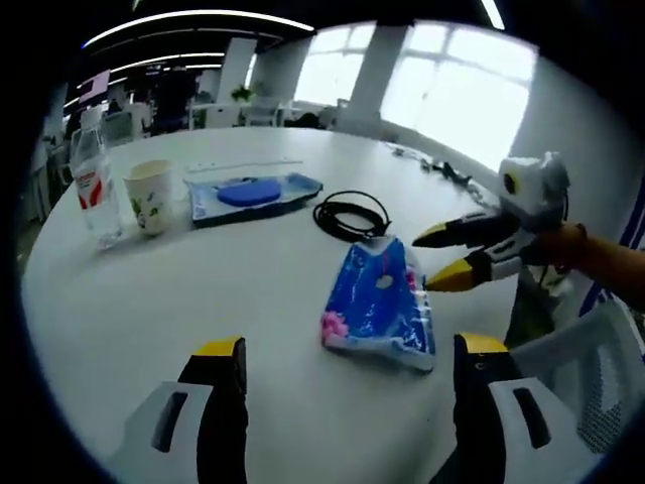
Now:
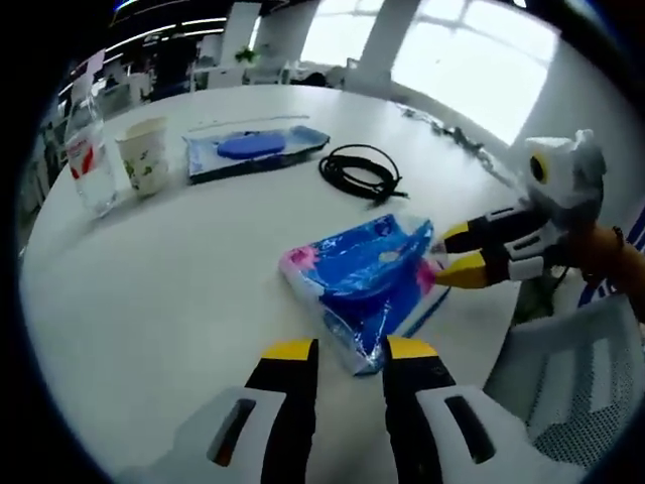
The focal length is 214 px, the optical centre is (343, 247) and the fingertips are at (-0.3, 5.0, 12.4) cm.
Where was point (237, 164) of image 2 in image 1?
[237, 212]
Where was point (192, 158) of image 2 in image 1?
[195, 203]
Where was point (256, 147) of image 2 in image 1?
[254, 195]
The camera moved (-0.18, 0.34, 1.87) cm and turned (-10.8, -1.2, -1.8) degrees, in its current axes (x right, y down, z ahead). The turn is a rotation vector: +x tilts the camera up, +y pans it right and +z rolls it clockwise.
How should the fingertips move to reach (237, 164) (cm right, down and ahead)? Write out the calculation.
Same point in image 1: (237, 212)
Lens distortion: too large to triangulate
Depth by eye ≈ 22.1 cm
Right of the camera ≈ -12.8 cm
Down from the camera ≈ -10.0 cm
From the fingertips = (right, down, depth) - fingertips = (-12.8, -10.0, 22.1) - (-0.3, 5.0, 12.4) = (-12.5, -15.0, 9.7) cm
If I closed now, would that point be between the fingertips? no
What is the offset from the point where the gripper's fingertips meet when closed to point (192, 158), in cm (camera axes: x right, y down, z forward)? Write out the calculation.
Same point in image 1: (195, 203)
Lens distortion: too large to triangulate
Depth by eye ≈ 20.7 cm
Right of the camera ≈ -19.4 cm
Down from the camera ≈ -11.5 cm
From the fingertips = (right, down, depth) - fingertips = (-19.4, -11.5, 20.7) - (-0.3, 5.0, 12.4) = (-19.1, -16.5, 8.3) cm
If I closed now, would that point be between the fingertips? no
